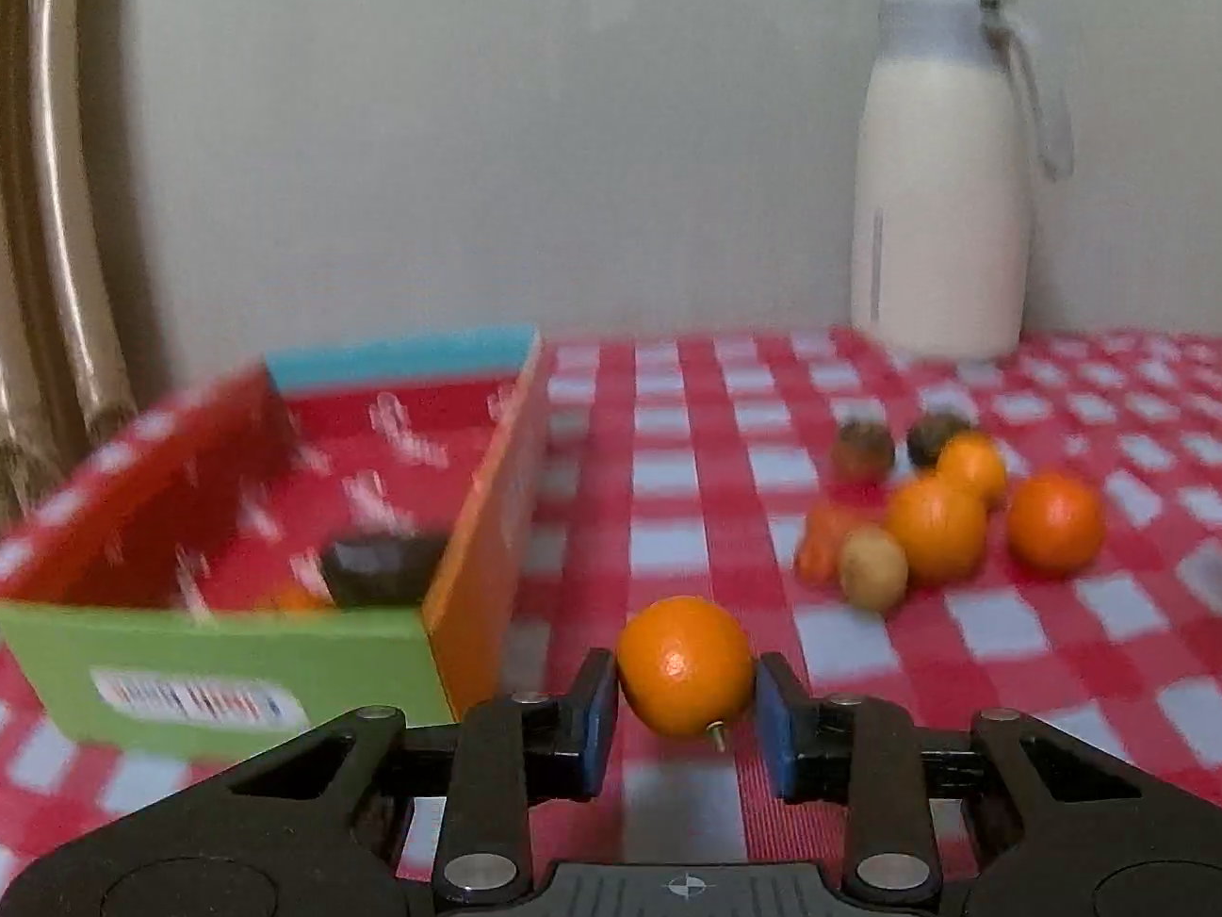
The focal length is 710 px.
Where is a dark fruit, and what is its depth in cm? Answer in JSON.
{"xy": [378, 569], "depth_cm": 17.4}
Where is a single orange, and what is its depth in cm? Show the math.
Location: (686, 665)
Edge pixels: (656, 602), (713, 726)
Apparent size = sqrt((713 - 656)^2 + (726 - 602)^2) = 136 px
Real size: about 2.9 cm
Distance = focal length * real size / apparent size = 710 * 2.9 / 136 = 15.1 cm
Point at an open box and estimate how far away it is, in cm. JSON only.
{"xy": [472, 546], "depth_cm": 18.0}
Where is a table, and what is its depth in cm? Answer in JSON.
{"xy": [1207, 696], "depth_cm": 17.9}
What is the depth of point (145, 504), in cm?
23.2
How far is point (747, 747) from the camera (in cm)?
18.5
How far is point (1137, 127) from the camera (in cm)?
49.0
